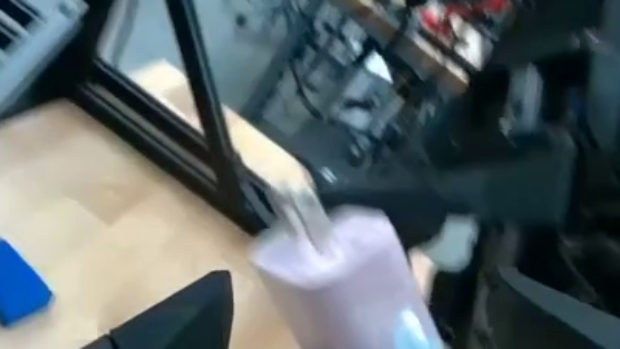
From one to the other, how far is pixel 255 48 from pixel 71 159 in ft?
8.341

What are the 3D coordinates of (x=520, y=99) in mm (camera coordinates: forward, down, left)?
(183, -27, -77)

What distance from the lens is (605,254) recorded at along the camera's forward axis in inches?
6.33

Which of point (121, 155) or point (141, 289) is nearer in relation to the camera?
point (141, 289)

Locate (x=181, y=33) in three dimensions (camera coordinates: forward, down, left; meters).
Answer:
(0.474, -0.130, 0.118)

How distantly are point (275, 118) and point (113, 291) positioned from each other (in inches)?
73.23

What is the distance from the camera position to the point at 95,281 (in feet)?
1.318

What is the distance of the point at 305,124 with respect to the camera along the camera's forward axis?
2.334 m

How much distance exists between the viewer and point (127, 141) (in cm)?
54.4

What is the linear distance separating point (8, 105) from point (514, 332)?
52.8cm

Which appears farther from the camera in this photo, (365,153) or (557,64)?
(365,153)

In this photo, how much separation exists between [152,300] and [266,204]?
0.597 feet

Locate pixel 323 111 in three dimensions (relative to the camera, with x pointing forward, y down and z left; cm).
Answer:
(252.9, -30.9, -7.0)

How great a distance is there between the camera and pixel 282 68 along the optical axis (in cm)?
187.3

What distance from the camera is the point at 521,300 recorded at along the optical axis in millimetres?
88

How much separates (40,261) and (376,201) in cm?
34.2

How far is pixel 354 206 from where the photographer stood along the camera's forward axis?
143 millimetres

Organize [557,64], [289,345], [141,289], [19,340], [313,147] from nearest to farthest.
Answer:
1. [557,64]
2. [19,340]
3. [141,289]
4. [289,345]
5. [313,147]

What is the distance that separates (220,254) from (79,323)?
0.156m

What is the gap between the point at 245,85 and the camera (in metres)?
2.535

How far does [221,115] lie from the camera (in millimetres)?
509

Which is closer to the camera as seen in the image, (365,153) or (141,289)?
(141,289)

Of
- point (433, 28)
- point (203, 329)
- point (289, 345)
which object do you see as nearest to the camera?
point (203, 329)
